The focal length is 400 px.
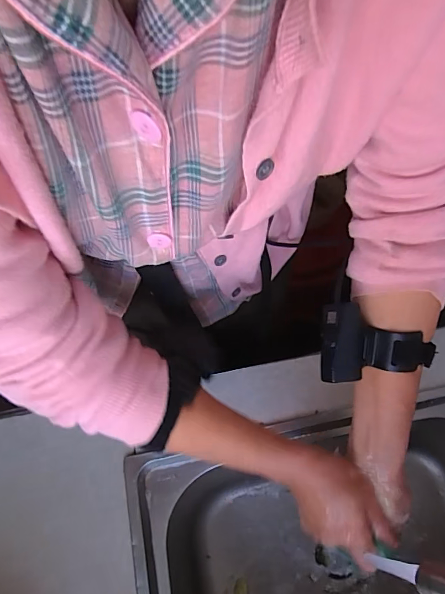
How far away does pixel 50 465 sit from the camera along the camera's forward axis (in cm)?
51.2

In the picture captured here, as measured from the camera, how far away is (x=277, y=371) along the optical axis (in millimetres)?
547

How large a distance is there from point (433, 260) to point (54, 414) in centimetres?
31.3

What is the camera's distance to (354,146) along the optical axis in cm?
29.3

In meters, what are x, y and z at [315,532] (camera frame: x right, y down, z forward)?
(0.090, 0.227, 0.345)

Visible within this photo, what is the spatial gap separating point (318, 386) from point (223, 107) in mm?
396

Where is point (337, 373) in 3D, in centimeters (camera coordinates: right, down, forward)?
(10.2, 6.9, 33.7)

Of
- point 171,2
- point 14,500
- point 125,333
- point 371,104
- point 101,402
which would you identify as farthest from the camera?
point 14,500

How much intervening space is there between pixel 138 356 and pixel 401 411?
0.239 meters

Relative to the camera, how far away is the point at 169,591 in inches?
16.82

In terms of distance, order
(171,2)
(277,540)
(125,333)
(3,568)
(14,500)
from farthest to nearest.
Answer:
1. (277,540)
2. (14,500)
3. (3,568)
4. (125,333)
5. (171,2)

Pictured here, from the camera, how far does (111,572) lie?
429 mm

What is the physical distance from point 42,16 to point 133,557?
48.7 centimetres

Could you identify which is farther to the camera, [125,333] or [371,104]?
[125,333]

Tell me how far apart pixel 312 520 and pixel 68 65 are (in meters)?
0.369

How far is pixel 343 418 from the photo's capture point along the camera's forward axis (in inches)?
19.37

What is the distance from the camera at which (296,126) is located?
9.59 inches

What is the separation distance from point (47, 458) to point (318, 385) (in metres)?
0.368

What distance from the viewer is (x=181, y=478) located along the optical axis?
493mm

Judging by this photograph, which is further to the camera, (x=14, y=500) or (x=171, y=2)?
(x=14, y=500)

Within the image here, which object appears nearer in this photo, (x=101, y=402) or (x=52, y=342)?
(x=52, y=342)

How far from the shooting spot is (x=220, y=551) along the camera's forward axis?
581 millimetres

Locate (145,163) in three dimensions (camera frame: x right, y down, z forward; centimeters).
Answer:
(-3.6, -6.3, 22.5)
